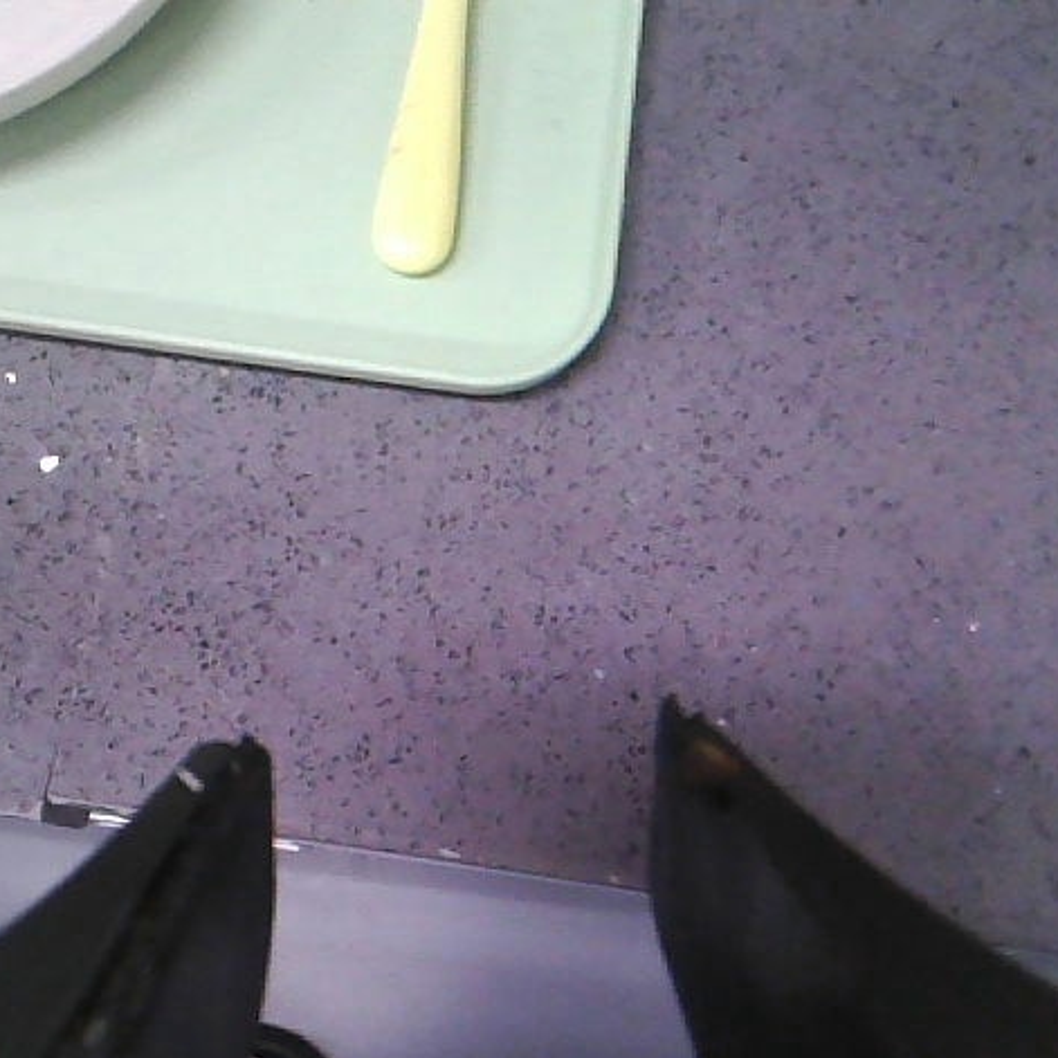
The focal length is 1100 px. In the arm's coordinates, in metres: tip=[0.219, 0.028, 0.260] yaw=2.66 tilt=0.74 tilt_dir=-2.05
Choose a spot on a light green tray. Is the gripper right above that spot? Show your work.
Light green tray: at (180, 207)
Where the gripper would land: (462, 892)
Error right in the picture ≈ -0.076 m
Error up in the picture ≈ 0.182 m
Picture right, in the arm's axes = (cos(yaw), sin(yaw)) = (cos(2.66), sin(2.66)) = (-0.886, 0.463)
Picture up, in the arm's axes = (-sin(yaw), cos(yaw)) = (-0.463, -0.886)
Move = error right × picture right + error up × picture up = -0.076 × (-0.886, 0.463) + 0.182 × (-0.463, -0.886) = (-0.017, -0.196) m
Goal = tip + move = (0.219, 0.028) + (-0.017, -0.196) = (0.202, -0.168) m
Distance to move = √((-0.017)² + (-0.196)²) = 0.197 m
Lined up (within 0.02 m)? 0.197 ≥ 0.02, so no
